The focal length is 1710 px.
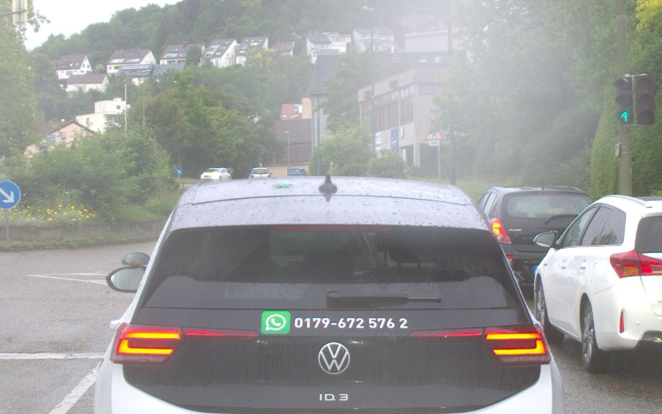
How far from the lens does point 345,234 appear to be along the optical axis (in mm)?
5834

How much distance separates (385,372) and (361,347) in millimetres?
121

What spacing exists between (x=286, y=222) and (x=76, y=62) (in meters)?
30.4

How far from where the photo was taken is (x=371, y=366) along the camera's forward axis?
19.2ft

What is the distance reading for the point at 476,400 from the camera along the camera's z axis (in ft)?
19.7

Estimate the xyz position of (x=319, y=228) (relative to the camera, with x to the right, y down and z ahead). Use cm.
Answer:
(-4, 7, 580)

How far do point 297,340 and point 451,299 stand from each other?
0.59m

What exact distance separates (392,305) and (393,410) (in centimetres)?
36

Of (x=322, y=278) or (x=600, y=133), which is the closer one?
(x=322, y=278)

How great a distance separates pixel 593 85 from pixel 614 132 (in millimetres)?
8567

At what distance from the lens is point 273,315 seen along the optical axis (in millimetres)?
5939

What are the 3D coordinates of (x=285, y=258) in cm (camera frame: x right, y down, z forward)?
(-16, 18, 592)

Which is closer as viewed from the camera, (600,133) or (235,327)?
(235,327)

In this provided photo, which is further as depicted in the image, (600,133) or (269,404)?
(600,133)

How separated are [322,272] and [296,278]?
10 cm

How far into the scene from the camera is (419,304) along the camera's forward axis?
584 centimetres

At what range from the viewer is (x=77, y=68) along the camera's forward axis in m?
35.6

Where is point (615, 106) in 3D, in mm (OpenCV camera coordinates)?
(6976, -2457, 42124)

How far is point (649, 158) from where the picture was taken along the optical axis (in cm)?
3338

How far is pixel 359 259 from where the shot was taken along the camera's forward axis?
5.89m

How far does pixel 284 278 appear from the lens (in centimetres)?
589
